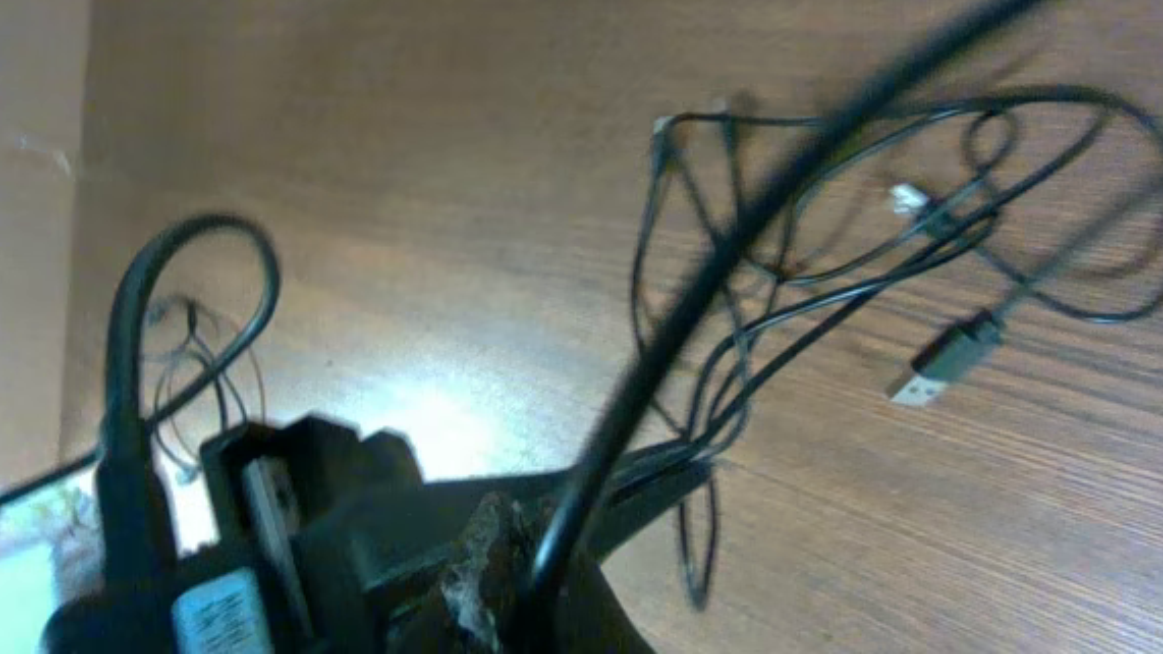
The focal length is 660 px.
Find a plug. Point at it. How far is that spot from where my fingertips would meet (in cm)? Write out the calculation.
Where the fingertips would meet: at (528, 528), depth ≈ 9.5 cm
Plug: at (968, 341), depth ≈ 26.5 cm
Forward = object depth - fingertip depth = 26.5 - 9.5 = 17.0 cm
Right of the fingertips ≈ 17.7 cm
Down from the fingertips ≈ -1.2 cm
Distance = √(forward² + right² + down²) = √(17.0² + 17.7² + (-1.2)²) = 24.6 cm
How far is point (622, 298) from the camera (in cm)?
35.9
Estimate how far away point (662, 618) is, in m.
0.345
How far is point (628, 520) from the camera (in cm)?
14.8
